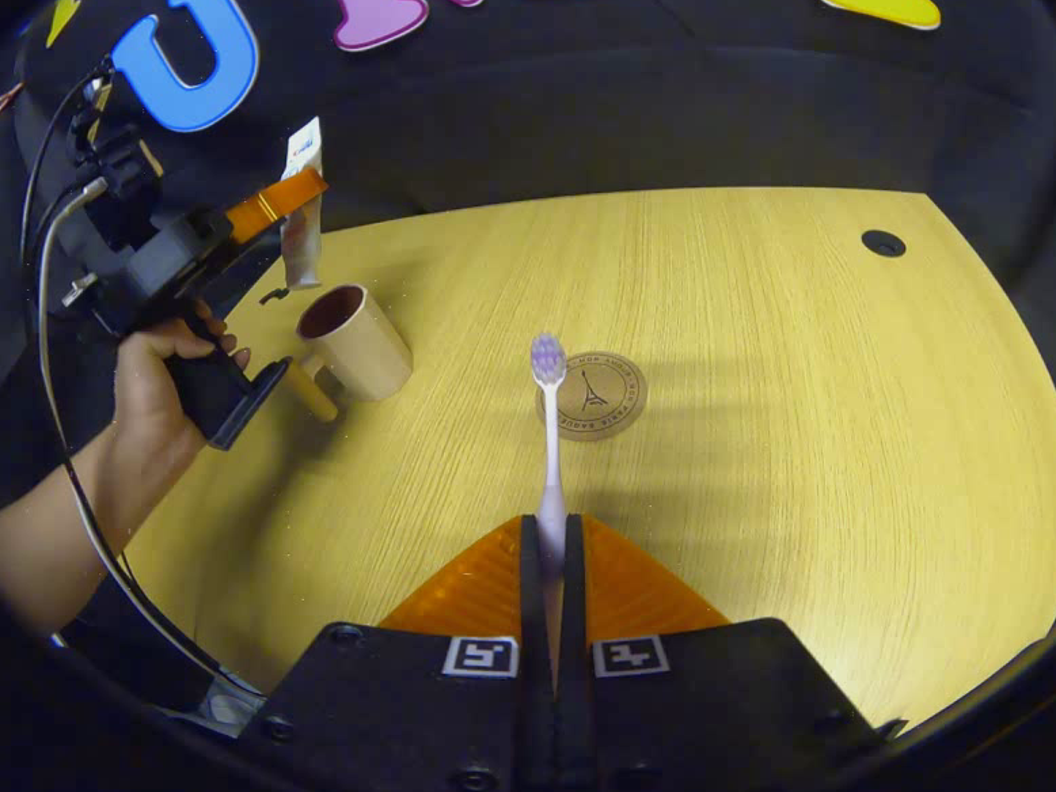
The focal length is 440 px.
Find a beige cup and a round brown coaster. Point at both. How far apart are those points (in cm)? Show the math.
Beige cup: at (348, 333), depth ≈ 34.1 cm
Round brown coaster: at (601, 394), depth ≈ 34.5 cm
Offset across the image ≈ 21.7 cm
Depth offset = 34.5 − 34.1 = 0.4 cm
Straight-line distance = √(offset across the image² + depth offset²) = √(21.7² + 0.4²) = 21.7 cm
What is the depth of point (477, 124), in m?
0.475
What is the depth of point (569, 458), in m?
0.310
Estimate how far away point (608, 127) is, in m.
0.455
